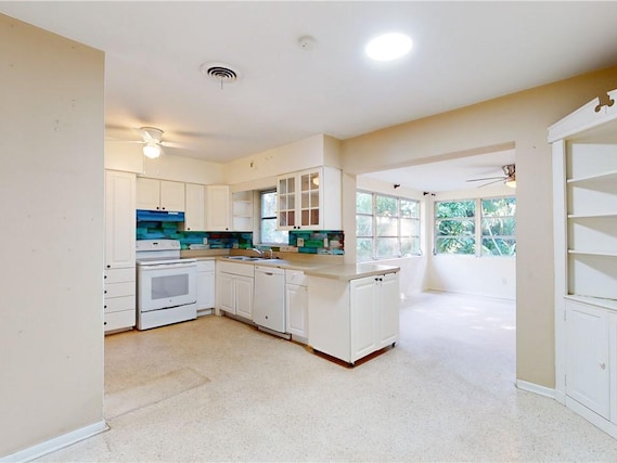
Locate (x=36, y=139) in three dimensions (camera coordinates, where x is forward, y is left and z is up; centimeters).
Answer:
(173, 154, 52)

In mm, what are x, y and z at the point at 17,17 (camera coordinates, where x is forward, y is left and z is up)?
(1660, 1577, 1160)

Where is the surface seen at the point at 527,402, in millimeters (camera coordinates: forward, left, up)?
(2225, -1611, -1260)

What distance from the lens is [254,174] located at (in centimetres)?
447

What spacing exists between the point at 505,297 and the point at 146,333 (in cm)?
623

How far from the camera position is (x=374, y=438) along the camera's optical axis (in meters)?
1.85

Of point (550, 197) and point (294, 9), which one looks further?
point (550, 197)

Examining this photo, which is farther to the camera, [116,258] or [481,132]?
[116,258]

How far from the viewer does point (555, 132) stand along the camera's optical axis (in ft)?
7.30

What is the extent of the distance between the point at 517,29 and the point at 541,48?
31 cm

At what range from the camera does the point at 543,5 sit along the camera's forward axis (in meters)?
1.53

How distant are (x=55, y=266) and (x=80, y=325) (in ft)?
1.28

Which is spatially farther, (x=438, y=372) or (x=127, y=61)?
(x=438, y=372)

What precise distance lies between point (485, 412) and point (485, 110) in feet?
7.84

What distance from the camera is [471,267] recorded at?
21.1ft

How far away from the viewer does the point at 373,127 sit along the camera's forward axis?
3.32 metres

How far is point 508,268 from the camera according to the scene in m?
5.92

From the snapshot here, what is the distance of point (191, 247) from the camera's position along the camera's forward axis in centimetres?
497

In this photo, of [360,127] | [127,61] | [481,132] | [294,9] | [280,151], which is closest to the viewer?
[294,9]

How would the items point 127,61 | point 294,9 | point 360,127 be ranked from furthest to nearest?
point 360,127 → point 127,61 → point 294,9

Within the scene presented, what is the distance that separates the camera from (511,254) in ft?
19.7

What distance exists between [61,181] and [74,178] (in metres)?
0.07

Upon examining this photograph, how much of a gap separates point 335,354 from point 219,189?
10.5 ft
